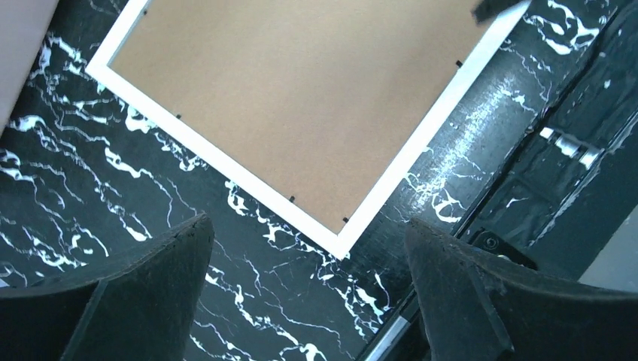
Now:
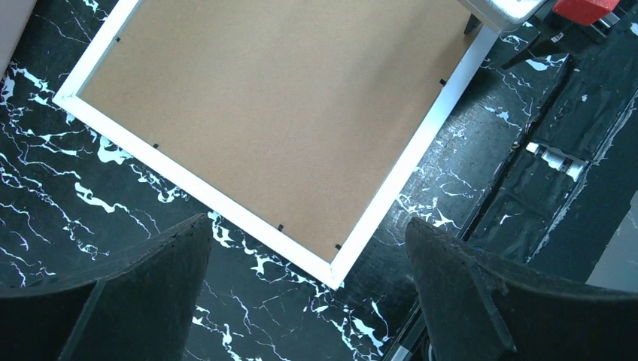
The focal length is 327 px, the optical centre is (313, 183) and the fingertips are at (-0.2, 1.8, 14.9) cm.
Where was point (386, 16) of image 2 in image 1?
out of view
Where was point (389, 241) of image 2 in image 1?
[395, 217]
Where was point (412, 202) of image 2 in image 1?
[420, 181]
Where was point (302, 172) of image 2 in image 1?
[315, 147]
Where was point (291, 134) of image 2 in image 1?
[306, 110]
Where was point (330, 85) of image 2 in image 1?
[346, 63]
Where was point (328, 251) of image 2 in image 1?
[336, 223]
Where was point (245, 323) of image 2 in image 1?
[256, 286]
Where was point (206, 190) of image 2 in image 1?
[224, 161]
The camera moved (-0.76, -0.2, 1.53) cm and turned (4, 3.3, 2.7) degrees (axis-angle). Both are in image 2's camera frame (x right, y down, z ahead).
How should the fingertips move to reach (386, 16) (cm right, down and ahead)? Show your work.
Match in image 1: out of view, so can't triangulate
Estimated depth ≈ 32.2 cm
Right of the camera ≈ 7.3 cm
Down from the camera ≈ -16.6 cm
From the fingertips = (right, down, depth) − fingertips = (7.3, -16.6, 32.2) − (-0.2, 1.8, 14.9) = (7.5, -18.4, 17.3) cm
Between the fingers? no
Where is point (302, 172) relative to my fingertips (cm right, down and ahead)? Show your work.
Match in image 1: (315, 147)
Lens distortion: small
With the camera's turn undone = (315, 147) rotated by (-4, -3.3, -2.7) degrees = (295, 170)
Shift in x = 295 − 302 = -7 px, too small to triangulate
Estimated depth ≈ 31.7 cm
Right of the camera = (x − centre x) × depth ÷ focal length = (302 − 313) × 31.7 ÷ 327 = -1.1 cm
Down from the camera = (y − centre y) × depth ÷ focal length = (172 − 183) × 31.7 ÷ 327 = -1.1 cm
From the fingertips = (right, down, depth) − fingertips = (-1.1, -1.1, 31.7) − (-0.2, 1.8, 14.9) = (-0.9, -2.9, 16.8) cm
Between the fingers? no
